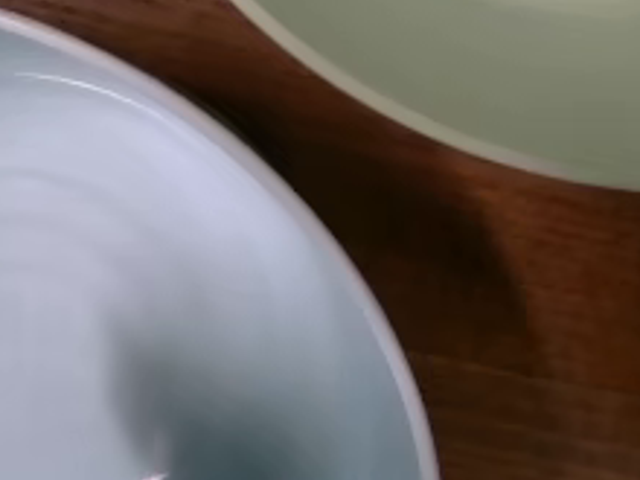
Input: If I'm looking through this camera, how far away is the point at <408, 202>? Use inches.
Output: 5.5 in.
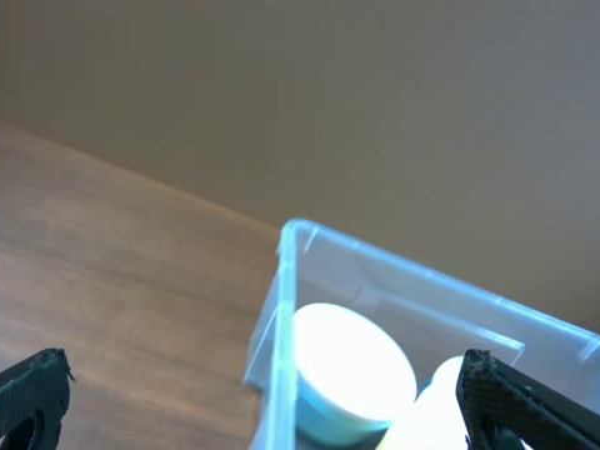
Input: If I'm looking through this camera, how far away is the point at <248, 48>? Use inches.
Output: 21.1 in.
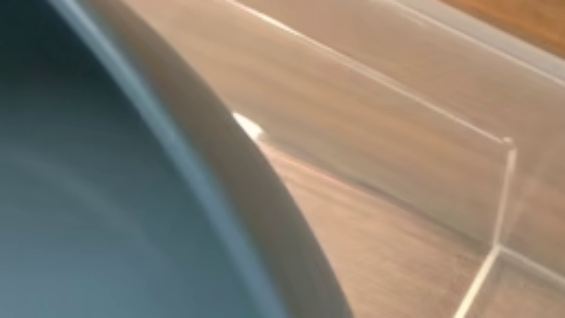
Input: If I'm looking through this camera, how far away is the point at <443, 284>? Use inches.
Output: 12.0 in.
